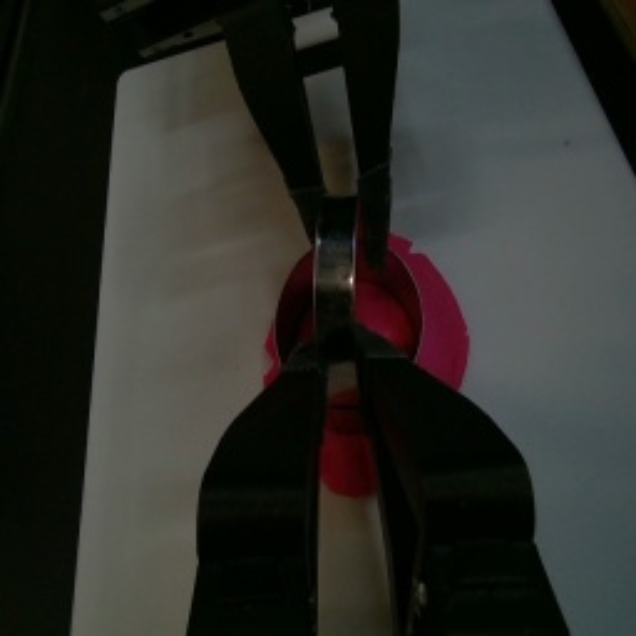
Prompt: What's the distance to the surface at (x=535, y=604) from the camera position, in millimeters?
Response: about 63 mm

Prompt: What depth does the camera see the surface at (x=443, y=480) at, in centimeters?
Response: about 7.1 cm

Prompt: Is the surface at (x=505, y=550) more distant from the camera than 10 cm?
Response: no

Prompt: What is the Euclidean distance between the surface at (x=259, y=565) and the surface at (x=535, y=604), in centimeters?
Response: about 4.7 cm

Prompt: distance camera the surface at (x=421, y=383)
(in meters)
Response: about 0.104 m

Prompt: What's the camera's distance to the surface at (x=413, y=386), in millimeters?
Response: about 103 mm

